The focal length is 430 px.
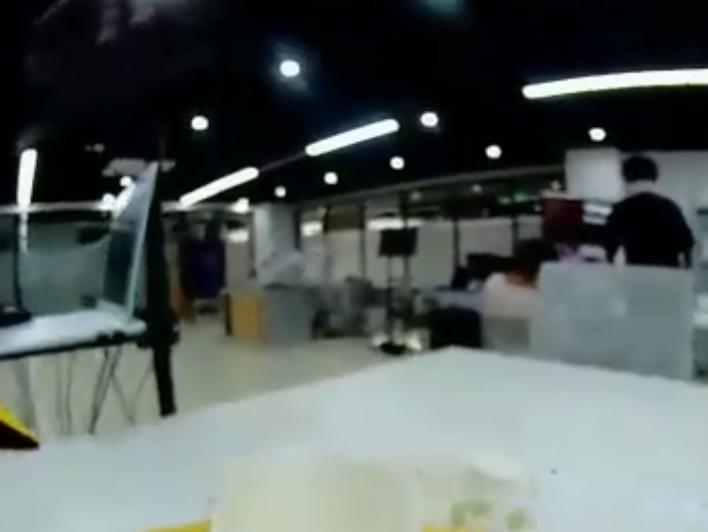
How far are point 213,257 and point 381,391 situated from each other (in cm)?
487.2

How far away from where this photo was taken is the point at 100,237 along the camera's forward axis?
207.94 inches

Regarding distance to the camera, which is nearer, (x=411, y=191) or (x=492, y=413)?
(x=492, y=413)

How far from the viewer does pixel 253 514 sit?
0.284 feet

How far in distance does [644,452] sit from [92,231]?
630.2 centimetres

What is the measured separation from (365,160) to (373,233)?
3.234ft

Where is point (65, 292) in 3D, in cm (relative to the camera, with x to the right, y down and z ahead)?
(-389.0, 22.1, 489.1)

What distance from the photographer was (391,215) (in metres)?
5.533

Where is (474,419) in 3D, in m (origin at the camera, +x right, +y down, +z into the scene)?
(0.187, 0.226, 0.604)

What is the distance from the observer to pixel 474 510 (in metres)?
0.264

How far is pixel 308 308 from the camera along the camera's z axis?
511.6 cm

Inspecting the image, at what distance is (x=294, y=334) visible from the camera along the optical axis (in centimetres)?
505.6

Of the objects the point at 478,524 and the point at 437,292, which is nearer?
the point at 478,524

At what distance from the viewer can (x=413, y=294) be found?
5.135m

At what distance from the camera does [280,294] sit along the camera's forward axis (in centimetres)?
507.9

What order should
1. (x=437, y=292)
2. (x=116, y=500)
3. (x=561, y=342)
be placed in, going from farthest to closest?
(x=437, y=292)
(x=561, y=342)
(x=116, y=500)

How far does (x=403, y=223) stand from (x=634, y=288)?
14.832ft

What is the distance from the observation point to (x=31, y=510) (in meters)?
0.279

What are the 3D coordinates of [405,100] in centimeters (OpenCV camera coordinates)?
(55.3, -171.3, 417.0)

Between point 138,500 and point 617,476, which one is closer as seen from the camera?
point 138,500

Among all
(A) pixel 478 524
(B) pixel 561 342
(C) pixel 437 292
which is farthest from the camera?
(C) pixel 437 292

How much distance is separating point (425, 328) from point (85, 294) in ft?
14.833

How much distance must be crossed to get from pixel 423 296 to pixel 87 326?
4.706 metres
